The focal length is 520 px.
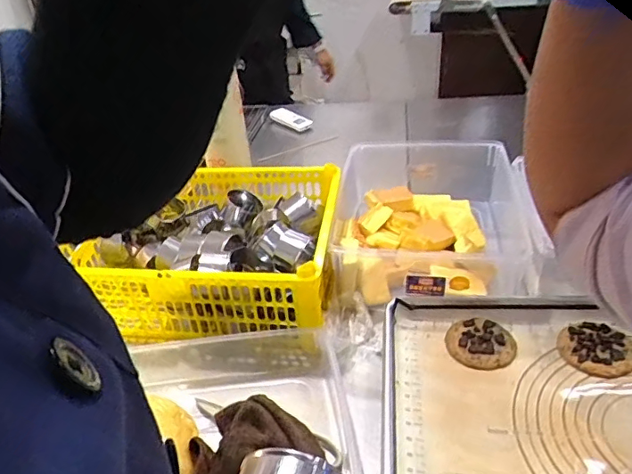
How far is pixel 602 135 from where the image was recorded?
29.5 cm

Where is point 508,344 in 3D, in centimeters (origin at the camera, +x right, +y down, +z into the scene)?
(25.5, 14.3, 71.3)

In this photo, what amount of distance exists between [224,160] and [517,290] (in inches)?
22.87

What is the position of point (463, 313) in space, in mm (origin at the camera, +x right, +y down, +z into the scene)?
(214, 111, 775)

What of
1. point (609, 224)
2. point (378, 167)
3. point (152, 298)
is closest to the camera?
point (609, 224)

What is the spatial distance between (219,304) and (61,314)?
1.909ft

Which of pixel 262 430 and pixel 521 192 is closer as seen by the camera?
pixel 262 430

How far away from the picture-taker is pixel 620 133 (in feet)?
0.969

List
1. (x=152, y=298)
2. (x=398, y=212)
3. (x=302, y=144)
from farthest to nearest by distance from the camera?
(x=302, y=144) > (x=398, y=212) > (x=152, y=298)

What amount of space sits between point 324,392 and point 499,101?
1252mm

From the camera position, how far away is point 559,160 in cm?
31.4

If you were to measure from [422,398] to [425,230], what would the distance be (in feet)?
1.125

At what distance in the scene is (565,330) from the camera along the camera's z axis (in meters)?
0.734

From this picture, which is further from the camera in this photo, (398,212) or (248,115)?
(248,115)

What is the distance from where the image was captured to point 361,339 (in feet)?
2.531

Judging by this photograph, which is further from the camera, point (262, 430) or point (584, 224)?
point (262, 430)

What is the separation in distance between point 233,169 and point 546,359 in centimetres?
58.7

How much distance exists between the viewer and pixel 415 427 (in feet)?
2.059

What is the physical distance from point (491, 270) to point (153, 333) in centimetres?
52.6

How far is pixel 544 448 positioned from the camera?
1.969 feet

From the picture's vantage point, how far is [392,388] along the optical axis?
67.1cm

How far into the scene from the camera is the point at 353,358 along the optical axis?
2.456ft

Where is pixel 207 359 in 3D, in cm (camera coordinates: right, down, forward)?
(-16.2, 18.2, 76.7)
